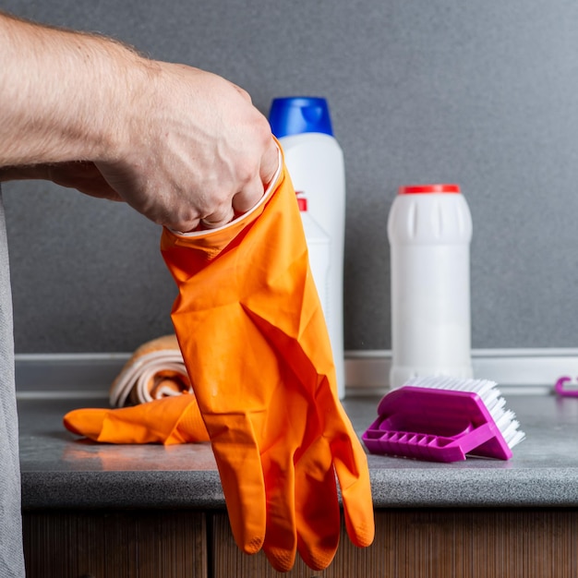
**Estimate the distance that separates the rolled orange towel at (151,374) and the ribbed plastic bottle at (319,190). Report lengths in meters. Tell me briefly.**
Somewhere around 0.25 meters.

**Estimate the distance that separates the white bottle with red cap at (430,282) and the blue bottle cap at (299,115). Report lengths in meters. Tell me briefly.**
Somewhere around 0.21 meters.

**Estimate the distance that separates the surface at (130,230) and the crumpled orange glove at (270,382). Report lengths in meters. Tell me briefly.**
Somewhere around 0.51 meters.

**Estimate the distance that separates the surface at (144,256) and the scrubbing brush at (443,421). Report lengths in meters. Tell me briefly.**
Somewhere around 0.47 meters.

**Estimate the distance that separates the surface at (371,130) and the surface at (365,218). Report lengths in meters. Tell me briefly.**
Somewhere around 0.10 meters.

**is the camera less than 2 meters away from the crumpled orange glove at (270,382)
(Y/N)**
Y

